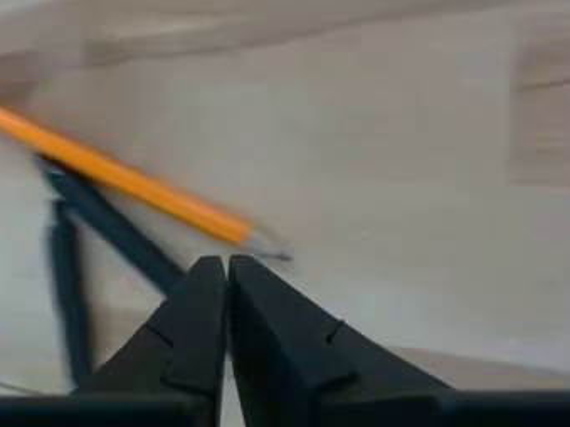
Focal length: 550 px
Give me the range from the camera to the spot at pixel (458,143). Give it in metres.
~0.140 metres
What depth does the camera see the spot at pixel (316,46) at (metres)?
~0.145 metres
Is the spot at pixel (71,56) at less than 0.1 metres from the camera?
no
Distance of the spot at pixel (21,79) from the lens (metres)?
~0.176 metres
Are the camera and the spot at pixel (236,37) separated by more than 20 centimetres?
no
